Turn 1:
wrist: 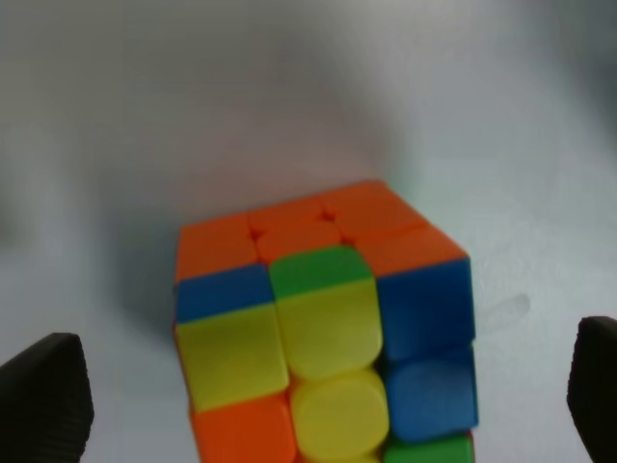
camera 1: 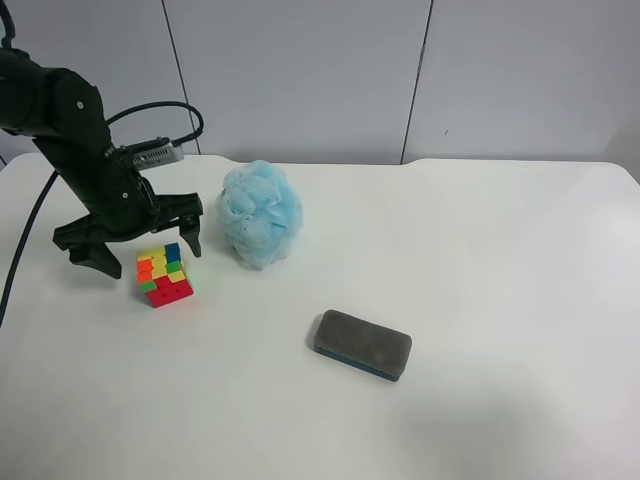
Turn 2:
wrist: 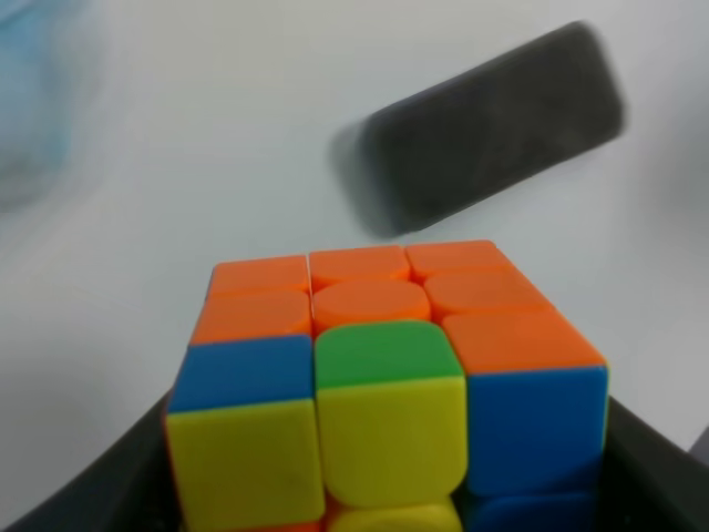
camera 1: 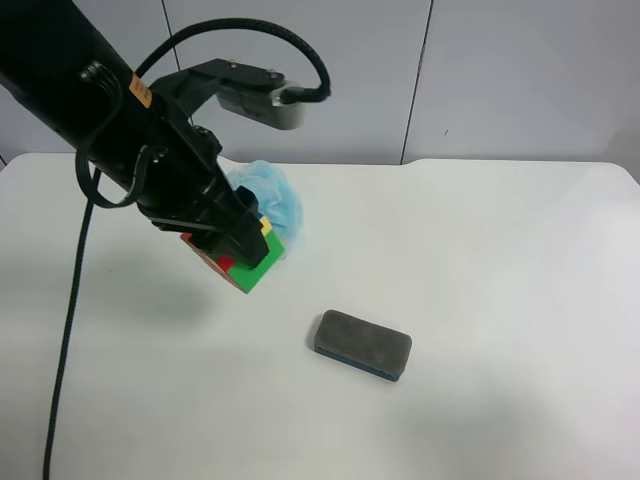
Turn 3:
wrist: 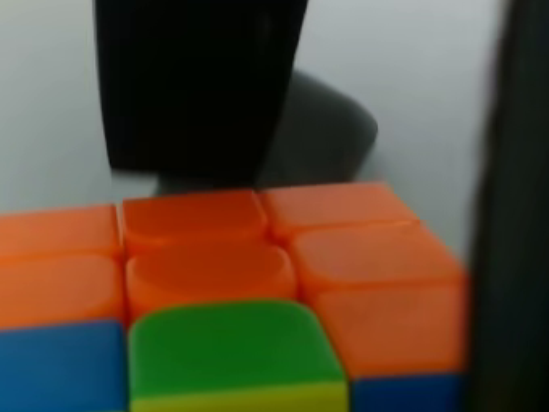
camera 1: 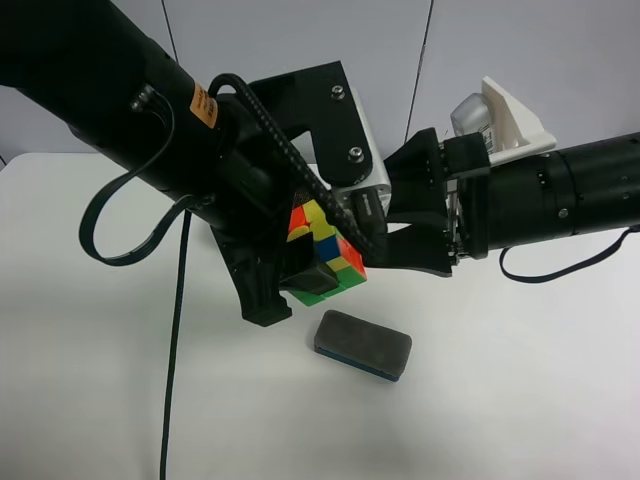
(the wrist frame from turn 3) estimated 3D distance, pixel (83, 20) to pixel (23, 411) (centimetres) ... 29.5
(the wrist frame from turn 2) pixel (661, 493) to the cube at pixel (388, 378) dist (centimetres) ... 3.2
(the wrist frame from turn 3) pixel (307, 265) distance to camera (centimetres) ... 10.6
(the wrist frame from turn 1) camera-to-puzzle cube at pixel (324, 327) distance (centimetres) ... 10.8
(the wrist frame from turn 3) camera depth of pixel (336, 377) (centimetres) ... 8.3
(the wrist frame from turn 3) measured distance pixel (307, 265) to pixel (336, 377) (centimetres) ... 2.5
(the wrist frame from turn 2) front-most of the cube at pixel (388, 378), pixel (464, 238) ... cube at pixel (388, 378)
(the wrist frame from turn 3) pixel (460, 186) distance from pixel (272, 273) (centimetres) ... 24.5
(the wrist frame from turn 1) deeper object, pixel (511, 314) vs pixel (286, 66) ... pixel (511, 314)
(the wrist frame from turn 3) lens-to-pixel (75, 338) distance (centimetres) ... 9.1
